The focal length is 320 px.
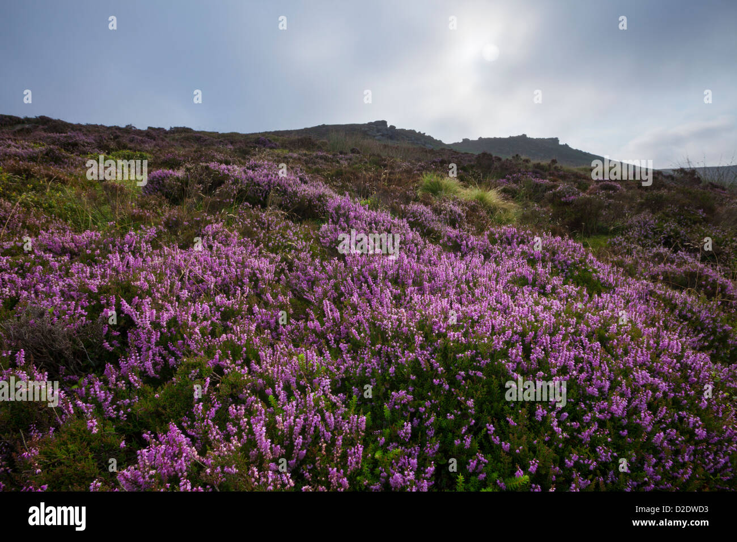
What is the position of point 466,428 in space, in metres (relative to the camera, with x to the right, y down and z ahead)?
(0.67, 1.08, 2.18)

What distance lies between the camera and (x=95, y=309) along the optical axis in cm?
300

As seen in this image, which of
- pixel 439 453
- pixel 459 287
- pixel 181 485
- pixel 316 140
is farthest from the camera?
pixel 316 140

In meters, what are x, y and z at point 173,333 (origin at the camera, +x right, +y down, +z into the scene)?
(-1.71, 0.55, 2.80)

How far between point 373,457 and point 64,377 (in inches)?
95.9

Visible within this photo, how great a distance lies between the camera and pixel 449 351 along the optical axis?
2.71 meters

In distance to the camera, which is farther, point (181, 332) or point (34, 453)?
point (181, 332)

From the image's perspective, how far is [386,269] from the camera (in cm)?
414

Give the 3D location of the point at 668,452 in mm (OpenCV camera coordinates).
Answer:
(1904, 1155, 2021)

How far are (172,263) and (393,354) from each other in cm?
287

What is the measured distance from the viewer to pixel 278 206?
701cm

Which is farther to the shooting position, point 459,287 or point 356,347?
point 459,287

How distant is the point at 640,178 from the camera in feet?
58.1

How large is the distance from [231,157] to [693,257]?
47.1ft

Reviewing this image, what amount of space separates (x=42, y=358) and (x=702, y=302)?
23.5 ft

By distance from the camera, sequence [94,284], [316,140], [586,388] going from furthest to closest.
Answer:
[316,140] > [94,284] > [586,388]

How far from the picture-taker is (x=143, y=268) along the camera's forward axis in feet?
11.8

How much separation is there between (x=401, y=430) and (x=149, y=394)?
176cm

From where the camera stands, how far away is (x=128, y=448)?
199cm

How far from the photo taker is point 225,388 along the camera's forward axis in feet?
7.23

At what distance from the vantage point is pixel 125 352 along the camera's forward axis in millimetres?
2707

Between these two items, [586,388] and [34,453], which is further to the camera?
[586,388]

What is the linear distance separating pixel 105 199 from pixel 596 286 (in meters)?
8.52
